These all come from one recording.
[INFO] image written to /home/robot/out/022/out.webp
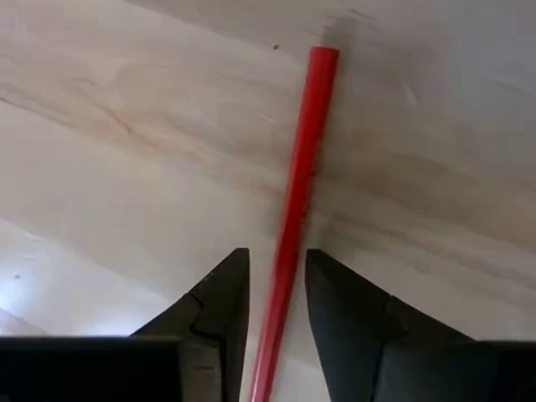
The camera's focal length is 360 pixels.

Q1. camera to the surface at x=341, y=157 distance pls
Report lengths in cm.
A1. 10.2 centimeters

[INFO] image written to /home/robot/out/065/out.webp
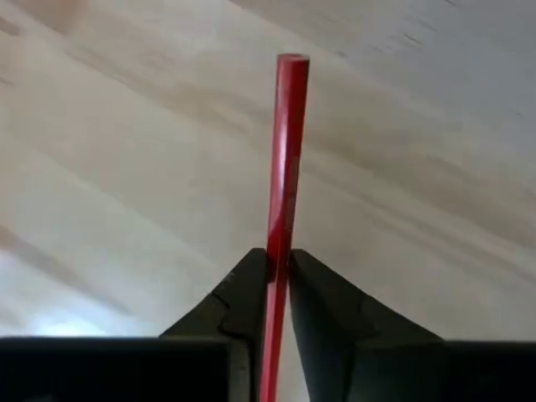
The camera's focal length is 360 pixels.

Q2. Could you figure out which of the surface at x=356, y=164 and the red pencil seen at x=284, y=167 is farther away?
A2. the surface at x=356, y=164

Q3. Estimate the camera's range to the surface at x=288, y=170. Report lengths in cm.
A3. 9.6 centimeters

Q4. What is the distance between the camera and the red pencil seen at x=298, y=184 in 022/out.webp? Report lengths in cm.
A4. 10.5 centimeters

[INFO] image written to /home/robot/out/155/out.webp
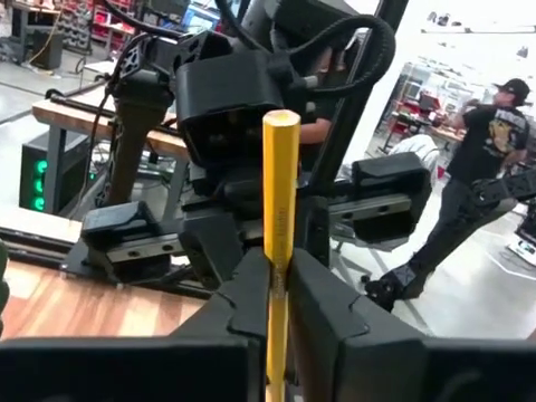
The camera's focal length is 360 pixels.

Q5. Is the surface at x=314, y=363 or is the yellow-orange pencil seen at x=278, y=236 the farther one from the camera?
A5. the yellow-orange pencil seen at x=278, y=236

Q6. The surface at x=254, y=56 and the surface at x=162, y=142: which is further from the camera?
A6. the surface at x=162, y=142

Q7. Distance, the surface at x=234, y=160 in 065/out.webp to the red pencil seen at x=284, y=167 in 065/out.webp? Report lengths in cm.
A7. 4.6 centimeters

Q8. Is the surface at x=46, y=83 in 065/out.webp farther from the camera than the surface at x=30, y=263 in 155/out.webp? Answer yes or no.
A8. no

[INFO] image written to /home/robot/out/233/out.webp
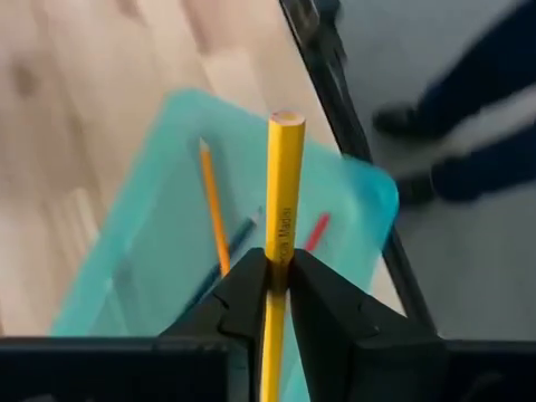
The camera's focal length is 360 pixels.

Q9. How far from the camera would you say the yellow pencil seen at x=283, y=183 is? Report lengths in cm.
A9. 9.0 centimeters

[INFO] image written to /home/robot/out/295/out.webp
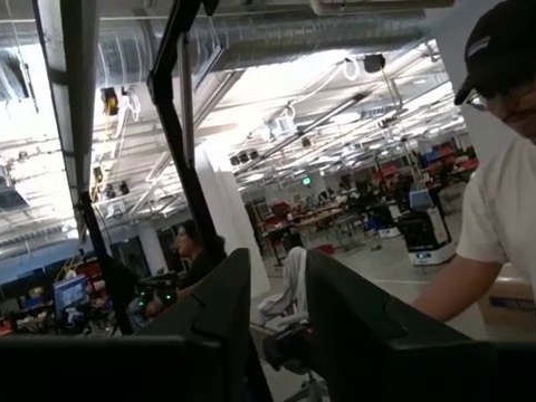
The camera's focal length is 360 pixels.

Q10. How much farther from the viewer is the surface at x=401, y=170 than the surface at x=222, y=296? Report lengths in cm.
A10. 532.7 centimeters

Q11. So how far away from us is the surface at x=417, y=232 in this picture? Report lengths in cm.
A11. 510.8 centimeters

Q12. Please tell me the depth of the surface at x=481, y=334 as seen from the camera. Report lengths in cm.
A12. 301.2 centimeters

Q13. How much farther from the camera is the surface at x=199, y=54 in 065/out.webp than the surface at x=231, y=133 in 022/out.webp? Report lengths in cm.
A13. 2.3 centimeters

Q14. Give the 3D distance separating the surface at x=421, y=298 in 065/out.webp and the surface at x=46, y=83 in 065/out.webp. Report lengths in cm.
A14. 17.2 centimeters

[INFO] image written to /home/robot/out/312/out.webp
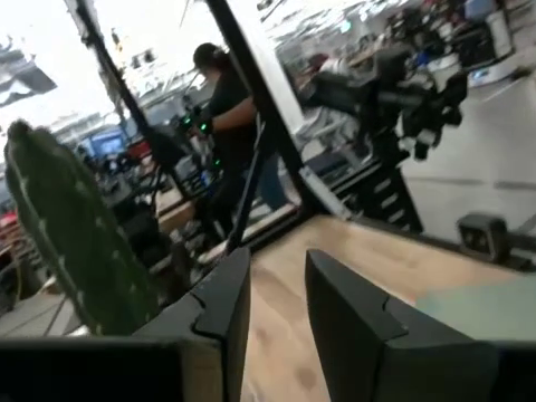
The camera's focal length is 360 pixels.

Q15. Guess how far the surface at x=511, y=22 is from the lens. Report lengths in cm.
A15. 444.6 centimeters

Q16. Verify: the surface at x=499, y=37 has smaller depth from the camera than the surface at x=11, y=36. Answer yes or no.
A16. no

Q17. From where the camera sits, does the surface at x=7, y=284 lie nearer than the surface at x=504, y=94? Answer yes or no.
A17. no

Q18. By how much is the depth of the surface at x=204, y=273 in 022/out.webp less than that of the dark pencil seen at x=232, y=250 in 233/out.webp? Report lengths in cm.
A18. 18.8 centimeters

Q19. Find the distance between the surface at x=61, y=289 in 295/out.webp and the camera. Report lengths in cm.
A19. 283.1 centimeters

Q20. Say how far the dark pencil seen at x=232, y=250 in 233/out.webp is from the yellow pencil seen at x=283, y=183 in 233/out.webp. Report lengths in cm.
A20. 22.8 centimeters

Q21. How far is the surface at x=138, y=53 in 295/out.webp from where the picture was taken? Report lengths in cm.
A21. 240.0 centimeters

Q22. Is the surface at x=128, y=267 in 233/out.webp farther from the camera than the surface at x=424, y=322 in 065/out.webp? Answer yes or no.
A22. yes

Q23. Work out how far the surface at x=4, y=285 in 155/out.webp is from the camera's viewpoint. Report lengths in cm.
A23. 23.1 centimeters

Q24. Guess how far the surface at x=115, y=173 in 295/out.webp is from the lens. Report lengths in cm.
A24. 533.3 centimeters

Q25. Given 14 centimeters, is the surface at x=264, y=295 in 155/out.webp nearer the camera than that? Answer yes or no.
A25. yes

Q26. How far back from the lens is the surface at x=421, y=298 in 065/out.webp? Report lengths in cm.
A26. 13.7 centimeters

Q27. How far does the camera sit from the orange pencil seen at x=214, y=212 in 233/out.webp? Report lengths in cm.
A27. 30.9 centimeters

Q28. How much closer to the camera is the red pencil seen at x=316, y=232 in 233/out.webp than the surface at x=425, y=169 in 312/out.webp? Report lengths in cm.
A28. 285.2 centimeters

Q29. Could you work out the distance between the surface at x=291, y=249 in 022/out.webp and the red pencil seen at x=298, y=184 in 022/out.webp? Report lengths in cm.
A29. 2.0 centimeters

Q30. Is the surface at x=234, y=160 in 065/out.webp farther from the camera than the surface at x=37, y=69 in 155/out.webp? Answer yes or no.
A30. no

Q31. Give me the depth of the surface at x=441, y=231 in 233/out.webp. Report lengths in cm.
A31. 122.7 centimeters

